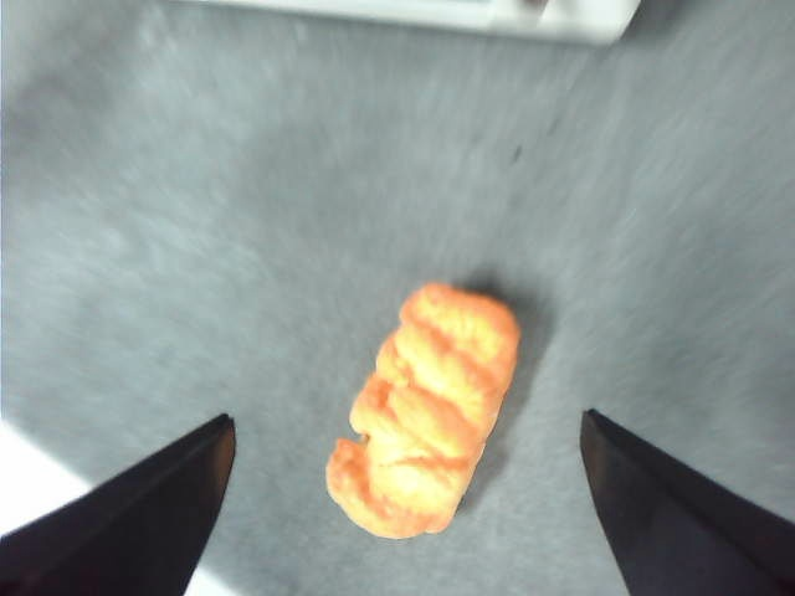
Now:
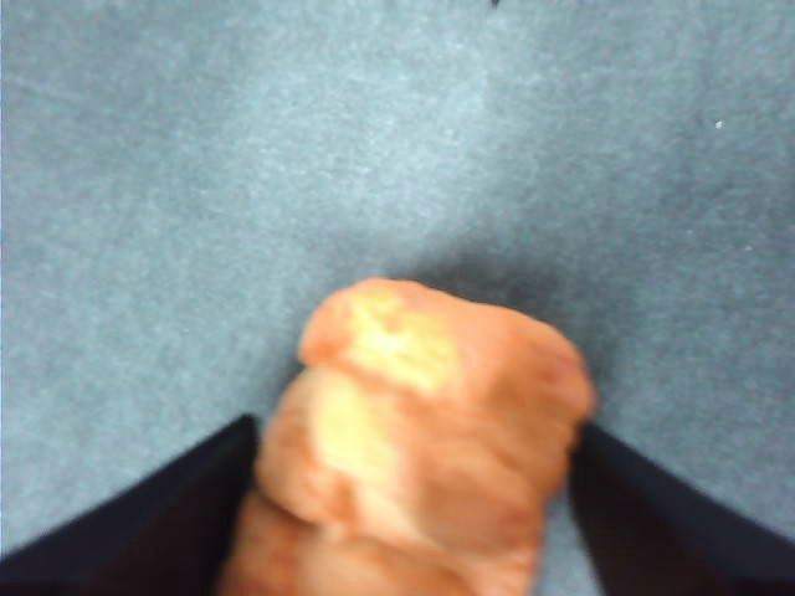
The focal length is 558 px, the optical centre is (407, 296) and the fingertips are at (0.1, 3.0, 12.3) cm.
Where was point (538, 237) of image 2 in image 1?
[527, 272]
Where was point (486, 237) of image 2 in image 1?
[501, 271]
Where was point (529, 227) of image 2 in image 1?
[523, 267]
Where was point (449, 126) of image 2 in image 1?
[488, 216]
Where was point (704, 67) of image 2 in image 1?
[623, 189]
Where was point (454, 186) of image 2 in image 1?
[487, 245]
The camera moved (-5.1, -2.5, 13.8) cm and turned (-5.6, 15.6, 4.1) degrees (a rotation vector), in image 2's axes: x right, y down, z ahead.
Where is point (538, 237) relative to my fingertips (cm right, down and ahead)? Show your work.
Match in image 1: (527, 272)
Lens distortion: small
Corrected for the turn = (527, 272) rotated by (5.6, -15.6, -4.1) degrees = (370, 215)
Parallax in x = 370 − 538 = -168 px
Pixels from centre = 370 − 407 = -37 px
Depth = (focal length × move right − pixels from centre × move ahead) / parallax = (558 × (-5.1) − (-37) × 13.8) / (-168) = (-2845.8 − (-510.6)) / (-168) = -2335.2 / (-168) = 13.9 cm
Right of the camera = (x − centre x) × depth / focal length = (538 − 407) × 13.9 / 558 = 3.3 cm
Down from the camera = (y − centre y) × depth / focal length = (237 − 296) × 13.9 / 558 = -1.5 cm
From the fingertips = (right, down, depth) − fingertips = (3.3, -1.5, 13.9) − (0.1, 3.0, 12.3) = (3.2, -4.5, 1.6) cm
Would closing now pinch that exact spot? no
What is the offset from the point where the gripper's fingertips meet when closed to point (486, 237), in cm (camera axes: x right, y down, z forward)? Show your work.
Match in image 1: (501, 271)
Lens distortion: small
Corrected for the turn = (501, 271) rotated by (5.6, -15.6, -4.1) degrees = (344, 215)
Parallax in x = 344 − 486 = -142 px
Pixels from centre = 344 − 407 = -63 px
Depth = (focal length × move right − pixels from centre × move ahead) / parallax = (558 × (-5.1) − (-63) × 13.8) / (-142) = (-2845.8 − (-869.4)) / (-142) = -1976.4 / (-142) = 13.9 cm
Right of the camera = (x − centre x) × depth / focal length = (486 − 407) × 13.9 / 558 = 2.0 cm
Down from the camera = (y − centre y) × depth / focal length = (237 − 296) × 13.9 / 558 = -1.5 cm
From the fingertips = (right, down, depth) − fingertips = (2.0, -1.5, 13.9) − (0.1, 3.0, 12.3) = (1.9, -4.5, 1.6) cm
Would closing now pinch that exact spot? no
